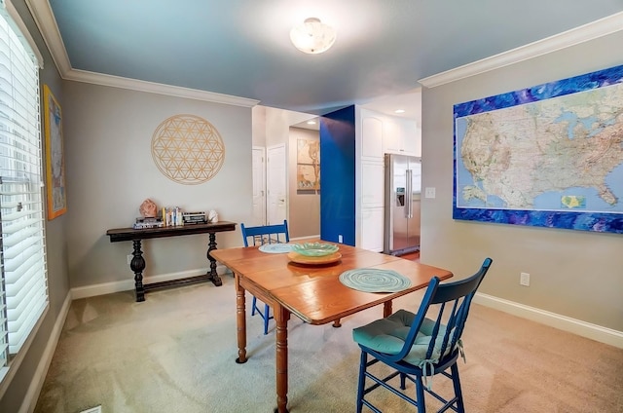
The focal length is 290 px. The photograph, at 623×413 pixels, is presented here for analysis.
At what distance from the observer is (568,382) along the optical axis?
1732mm

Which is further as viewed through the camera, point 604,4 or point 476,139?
point 476,139

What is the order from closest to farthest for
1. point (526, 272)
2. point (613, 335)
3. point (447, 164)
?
1. point (613, 335)
2. point (526, 272)
3. point (447, 164)

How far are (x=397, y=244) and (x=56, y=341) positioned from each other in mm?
4383

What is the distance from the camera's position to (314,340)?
2186 millimetres

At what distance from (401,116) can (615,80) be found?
313cm

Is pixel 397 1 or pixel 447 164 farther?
pixel 447 164

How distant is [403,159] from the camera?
498cm

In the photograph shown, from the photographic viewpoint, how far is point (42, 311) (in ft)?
5.76

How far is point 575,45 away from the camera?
2246mm

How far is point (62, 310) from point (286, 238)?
201 centimetres

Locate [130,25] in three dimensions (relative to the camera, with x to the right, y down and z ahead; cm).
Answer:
(-130, -130, 211)

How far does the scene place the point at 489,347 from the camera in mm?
2107

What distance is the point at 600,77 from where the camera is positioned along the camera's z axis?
2.13m

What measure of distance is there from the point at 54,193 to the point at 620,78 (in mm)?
4254

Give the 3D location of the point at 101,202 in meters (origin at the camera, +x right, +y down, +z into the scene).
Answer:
(-2.25, -0.05, 3.15)

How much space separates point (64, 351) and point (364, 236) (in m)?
3.63

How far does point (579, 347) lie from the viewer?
212 cm

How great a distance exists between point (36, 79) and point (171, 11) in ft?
3.15

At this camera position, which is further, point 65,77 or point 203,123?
point 203,123

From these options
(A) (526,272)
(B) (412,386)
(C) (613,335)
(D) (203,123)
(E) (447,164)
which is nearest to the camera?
(B) (412,386)

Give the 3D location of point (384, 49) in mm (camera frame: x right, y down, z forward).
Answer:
(613, -1329, 2480)

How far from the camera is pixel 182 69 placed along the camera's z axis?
288 cm
